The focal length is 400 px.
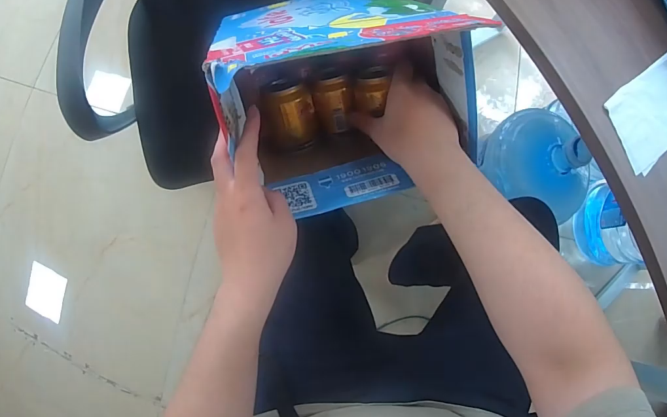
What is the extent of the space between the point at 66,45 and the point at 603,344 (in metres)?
0.808

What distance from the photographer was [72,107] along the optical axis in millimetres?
538

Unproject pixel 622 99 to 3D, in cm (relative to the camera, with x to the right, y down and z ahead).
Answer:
(33.1, -11.1, 35.9)

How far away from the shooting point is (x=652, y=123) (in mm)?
359

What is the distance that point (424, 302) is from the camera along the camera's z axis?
3.482 feet

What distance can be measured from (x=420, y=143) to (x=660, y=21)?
0.417 meters

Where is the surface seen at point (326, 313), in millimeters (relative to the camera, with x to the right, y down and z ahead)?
(-9, 141, 527)

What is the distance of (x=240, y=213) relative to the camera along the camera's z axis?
363 millimetres

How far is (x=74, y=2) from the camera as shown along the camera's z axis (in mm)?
530

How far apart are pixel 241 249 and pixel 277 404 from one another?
23.1 centimetres

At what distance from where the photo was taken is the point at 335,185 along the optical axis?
17.62 inches

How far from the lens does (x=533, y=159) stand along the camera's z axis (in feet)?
2.529

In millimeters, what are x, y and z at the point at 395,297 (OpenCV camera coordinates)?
(165, 238, 1048)

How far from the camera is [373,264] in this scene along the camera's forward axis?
1.035 meters

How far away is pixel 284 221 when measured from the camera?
15.37 inches

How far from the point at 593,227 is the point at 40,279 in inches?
67.06
